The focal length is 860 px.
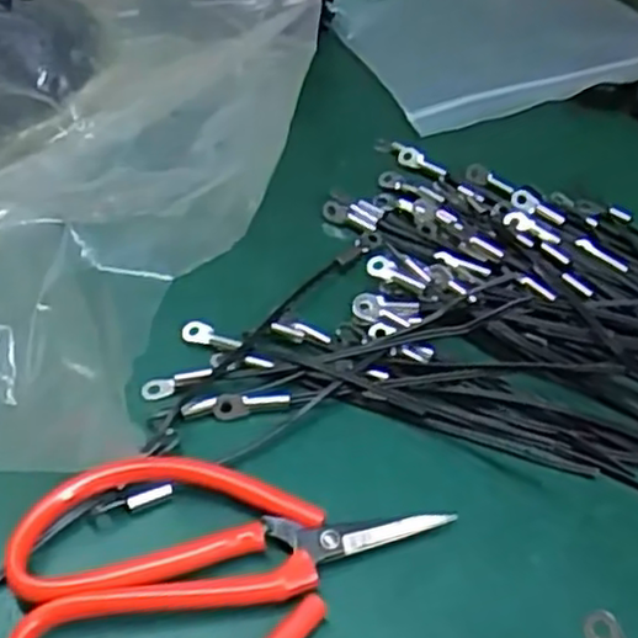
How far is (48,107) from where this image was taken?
0.29 meters

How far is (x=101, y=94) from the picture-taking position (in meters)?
0.30

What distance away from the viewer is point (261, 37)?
14.41 inches

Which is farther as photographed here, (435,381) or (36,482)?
(435,381)

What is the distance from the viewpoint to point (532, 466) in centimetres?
25.8

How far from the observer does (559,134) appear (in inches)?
14.86

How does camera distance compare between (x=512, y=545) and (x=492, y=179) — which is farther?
(x=492, y=179)

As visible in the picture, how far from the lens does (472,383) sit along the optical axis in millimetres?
272

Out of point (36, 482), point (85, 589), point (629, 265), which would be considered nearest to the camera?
point (85, 589)

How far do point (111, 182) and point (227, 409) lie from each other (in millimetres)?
83

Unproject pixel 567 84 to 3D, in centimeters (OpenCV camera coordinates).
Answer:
(11.5, -10.8, 38.9)

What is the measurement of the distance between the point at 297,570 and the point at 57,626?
6.2 centimetres

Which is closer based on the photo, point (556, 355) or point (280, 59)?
point (556, 355)

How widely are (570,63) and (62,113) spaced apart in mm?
249

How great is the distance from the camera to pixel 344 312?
30.4 cm

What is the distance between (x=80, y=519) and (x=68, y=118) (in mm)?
135

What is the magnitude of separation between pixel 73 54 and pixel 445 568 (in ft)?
0.69

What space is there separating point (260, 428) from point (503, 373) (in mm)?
79

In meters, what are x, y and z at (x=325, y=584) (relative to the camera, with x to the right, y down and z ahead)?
(0.002, 0.070, 0.231)

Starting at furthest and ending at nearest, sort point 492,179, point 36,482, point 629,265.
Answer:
point 492,179
point 629,265
point 36,482

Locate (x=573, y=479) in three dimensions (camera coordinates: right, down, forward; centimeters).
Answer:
(7.5, 4.7, 25.5)

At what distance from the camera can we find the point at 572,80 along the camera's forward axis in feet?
1.28

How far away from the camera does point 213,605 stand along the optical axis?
0.22m
